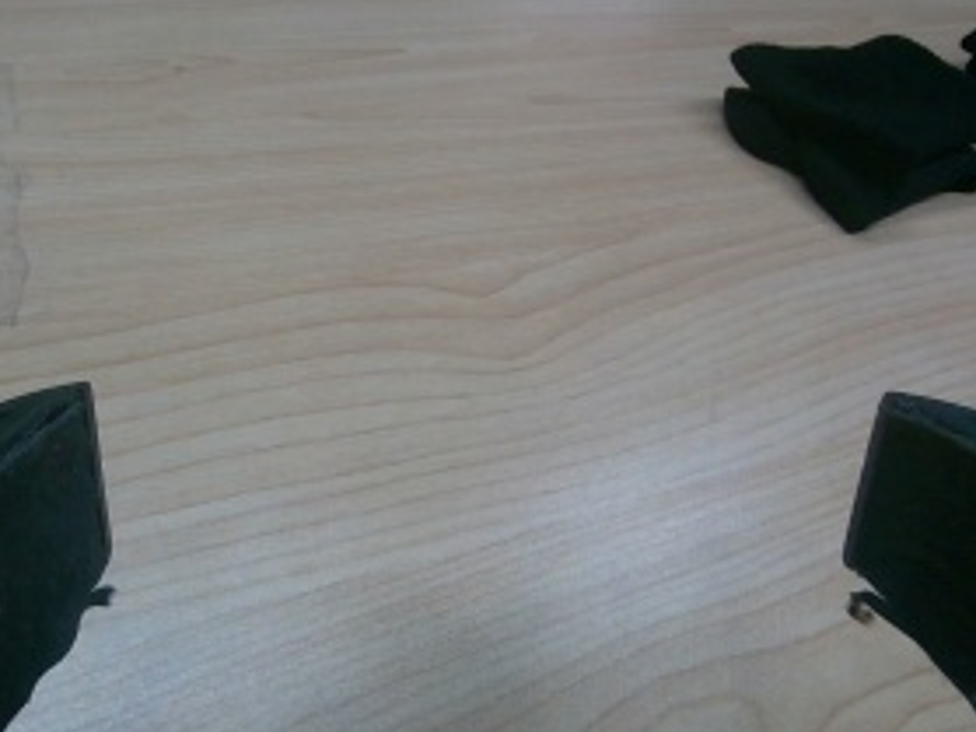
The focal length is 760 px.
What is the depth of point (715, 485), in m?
0.169
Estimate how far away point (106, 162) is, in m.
0.240
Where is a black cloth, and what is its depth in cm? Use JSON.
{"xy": [862, 117], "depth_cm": 25.8}
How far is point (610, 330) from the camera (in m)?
0.204
